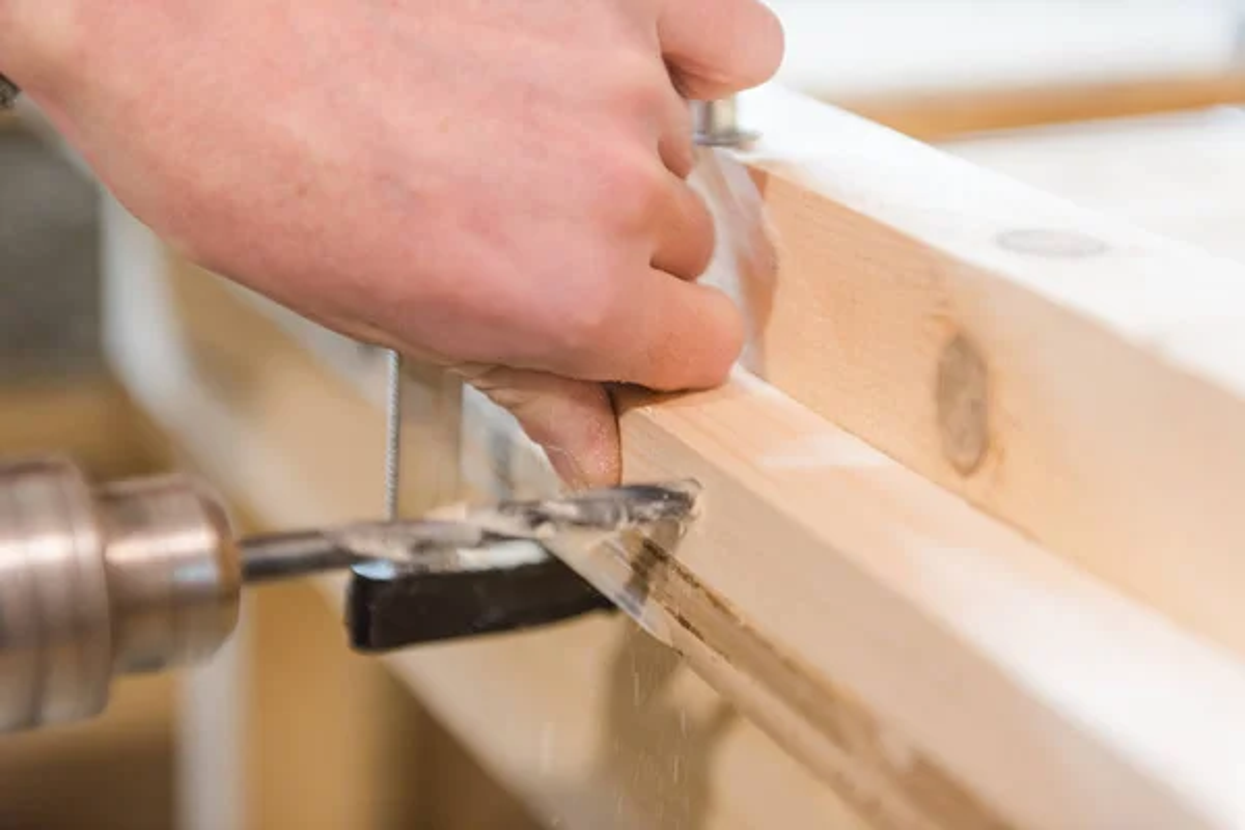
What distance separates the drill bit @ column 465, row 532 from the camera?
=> 52.2 centimetres
